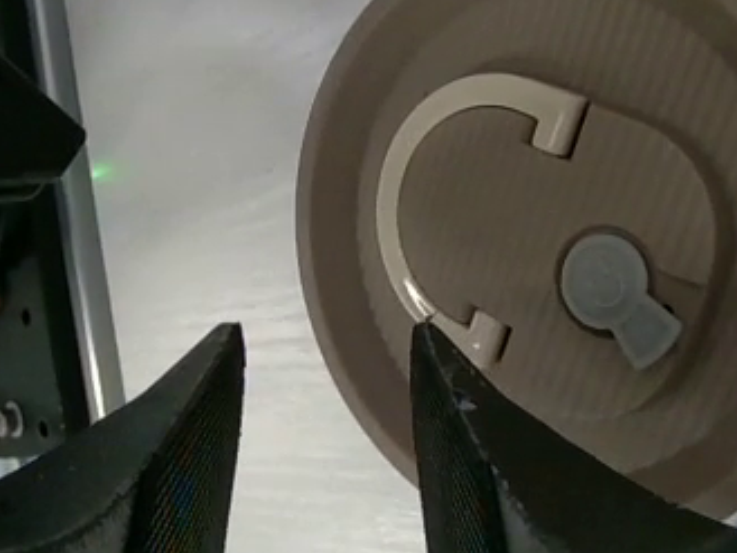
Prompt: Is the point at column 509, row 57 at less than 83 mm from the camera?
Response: no

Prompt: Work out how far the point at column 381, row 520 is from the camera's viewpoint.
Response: about 216 mm

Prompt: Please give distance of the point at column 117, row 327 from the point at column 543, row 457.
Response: about 224 mm

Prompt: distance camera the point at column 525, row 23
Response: about 156 mm

